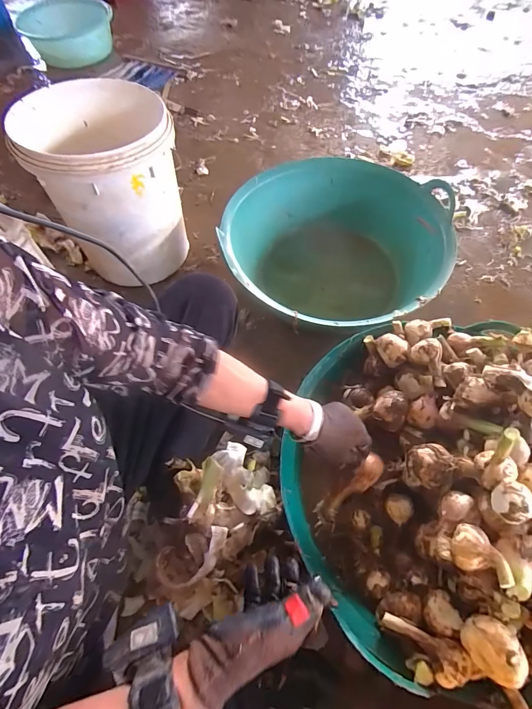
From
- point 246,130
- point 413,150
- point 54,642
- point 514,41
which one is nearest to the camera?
point 54,642

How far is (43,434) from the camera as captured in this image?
0.816ft

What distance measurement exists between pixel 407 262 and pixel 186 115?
1.146m

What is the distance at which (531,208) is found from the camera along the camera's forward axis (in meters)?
1.050

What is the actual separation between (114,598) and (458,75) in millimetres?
2075

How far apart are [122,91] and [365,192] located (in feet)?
2.065

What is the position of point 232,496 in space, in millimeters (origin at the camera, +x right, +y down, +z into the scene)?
(-54, 230, 584)

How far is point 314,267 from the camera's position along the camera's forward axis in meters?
1.000

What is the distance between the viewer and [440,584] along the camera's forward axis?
473 millimetres

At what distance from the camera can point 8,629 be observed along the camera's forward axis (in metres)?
0.204

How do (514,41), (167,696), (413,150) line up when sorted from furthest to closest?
(514,41)
(413,150)
(167,696)

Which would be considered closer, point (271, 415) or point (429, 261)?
point (271, 415)

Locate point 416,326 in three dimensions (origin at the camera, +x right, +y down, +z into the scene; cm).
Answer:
(27.8, -5.2, 63.8)

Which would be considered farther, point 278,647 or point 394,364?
point 394,364

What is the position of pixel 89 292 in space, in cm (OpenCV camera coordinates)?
(-14.8, -5.2, 30.3)

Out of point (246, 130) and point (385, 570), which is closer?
point (385, 570)

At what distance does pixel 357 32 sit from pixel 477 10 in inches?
26.29

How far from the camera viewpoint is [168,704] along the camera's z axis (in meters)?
0.302

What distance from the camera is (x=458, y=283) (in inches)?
36.48

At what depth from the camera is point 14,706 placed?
20.6 centimetres

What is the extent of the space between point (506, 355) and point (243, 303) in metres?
0.575

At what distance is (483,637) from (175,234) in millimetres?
946

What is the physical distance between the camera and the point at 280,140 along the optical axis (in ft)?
4.181
